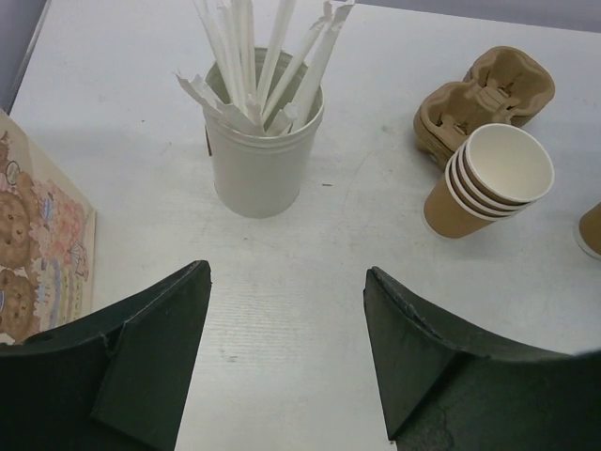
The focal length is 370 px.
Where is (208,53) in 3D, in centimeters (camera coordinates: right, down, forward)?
(-12.9, -25.4, 52.8)

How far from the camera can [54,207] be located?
1.051 feet

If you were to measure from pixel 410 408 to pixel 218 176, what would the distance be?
0.338 m

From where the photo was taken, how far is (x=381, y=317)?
11.6 cm

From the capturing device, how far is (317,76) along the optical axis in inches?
12.61

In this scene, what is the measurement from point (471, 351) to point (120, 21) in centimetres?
64.0

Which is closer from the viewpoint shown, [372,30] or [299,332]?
[299,332]

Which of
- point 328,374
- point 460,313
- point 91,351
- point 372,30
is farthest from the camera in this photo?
point 372,30

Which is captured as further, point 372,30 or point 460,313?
point 372,30

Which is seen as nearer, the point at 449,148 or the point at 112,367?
the point at 112,367

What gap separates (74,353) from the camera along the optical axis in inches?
2.42

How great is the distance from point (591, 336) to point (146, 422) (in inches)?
20.25

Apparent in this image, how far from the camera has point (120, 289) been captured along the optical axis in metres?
0.383

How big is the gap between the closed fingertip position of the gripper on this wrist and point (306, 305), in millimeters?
261

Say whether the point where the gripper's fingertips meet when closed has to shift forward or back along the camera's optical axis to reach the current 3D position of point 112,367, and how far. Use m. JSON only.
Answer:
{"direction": "back", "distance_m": 0.076}

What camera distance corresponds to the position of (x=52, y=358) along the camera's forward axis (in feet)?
0.183

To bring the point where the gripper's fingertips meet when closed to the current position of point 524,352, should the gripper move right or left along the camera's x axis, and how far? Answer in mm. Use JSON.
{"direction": "right", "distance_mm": 46}

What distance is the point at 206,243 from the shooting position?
1.362 feet

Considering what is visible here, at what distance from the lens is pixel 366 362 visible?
0.386 metres

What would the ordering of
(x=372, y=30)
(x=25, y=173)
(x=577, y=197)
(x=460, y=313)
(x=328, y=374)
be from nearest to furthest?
(x=25, y=173)
(x=328, y=374)
(x=460, y=313)
(x=577, y=197)
(x=372, y=30)

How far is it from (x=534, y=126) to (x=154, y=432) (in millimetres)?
637

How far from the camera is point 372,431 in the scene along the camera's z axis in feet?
1.181

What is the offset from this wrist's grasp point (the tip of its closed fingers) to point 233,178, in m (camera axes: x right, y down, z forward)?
(-0.060, -0.067, 0.217)

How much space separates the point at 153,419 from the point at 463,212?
35.8cm

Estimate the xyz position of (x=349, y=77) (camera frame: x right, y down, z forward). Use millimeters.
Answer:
(76, -225, 543)

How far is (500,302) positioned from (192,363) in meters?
0.411

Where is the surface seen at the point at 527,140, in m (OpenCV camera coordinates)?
(0.229, -0.089, 0.365)
